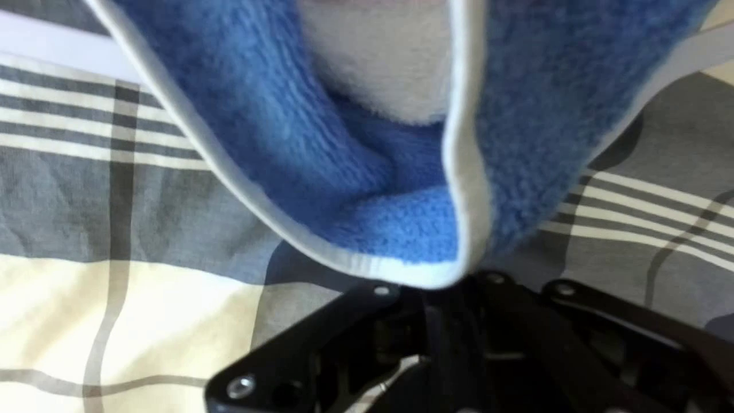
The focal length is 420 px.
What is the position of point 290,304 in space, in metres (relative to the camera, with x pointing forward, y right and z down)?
(0.235, -0.044, 0.053)

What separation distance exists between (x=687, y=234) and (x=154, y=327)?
11.86 inches

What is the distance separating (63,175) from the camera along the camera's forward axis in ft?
0.595

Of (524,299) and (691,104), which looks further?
(691,104)

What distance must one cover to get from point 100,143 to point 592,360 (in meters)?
0.191

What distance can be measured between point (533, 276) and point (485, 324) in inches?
5.02

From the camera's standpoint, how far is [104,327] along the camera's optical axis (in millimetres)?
230

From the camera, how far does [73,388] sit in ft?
0.813

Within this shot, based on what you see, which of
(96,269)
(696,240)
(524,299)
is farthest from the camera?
(696,240)

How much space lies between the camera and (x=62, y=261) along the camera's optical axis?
0.672 ft

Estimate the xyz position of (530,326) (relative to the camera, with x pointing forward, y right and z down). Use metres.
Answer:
(0.097, 0.037, 0.027)

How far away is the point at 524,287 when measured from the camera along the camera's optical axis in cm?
12.5

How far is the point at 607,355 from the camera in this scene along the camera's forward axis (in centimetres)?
11.1

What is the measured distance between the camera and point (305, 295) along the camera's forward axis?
0.233 m

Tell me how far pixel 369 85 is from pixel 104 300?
0.597 ft

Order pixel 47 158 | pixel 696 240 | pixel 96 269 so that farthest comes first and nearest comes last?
pixel 696 240 → pixel 96 269 → pixel 47 158

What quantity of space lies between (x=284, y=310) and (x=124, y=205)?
9.8 centimetres

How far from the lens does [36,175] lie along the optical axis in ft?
0.591

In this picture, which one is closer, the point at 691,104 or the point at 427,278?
the point at 427,278

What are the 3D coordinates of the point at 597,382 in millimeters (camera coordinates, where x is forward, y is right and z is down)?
(77, 42, 32)

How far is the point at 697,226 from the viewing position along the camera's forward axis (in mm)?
233

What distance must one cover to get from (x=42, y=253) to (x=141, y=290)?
47 mm

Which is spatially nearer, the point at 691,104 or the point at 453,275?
the point at 453,275
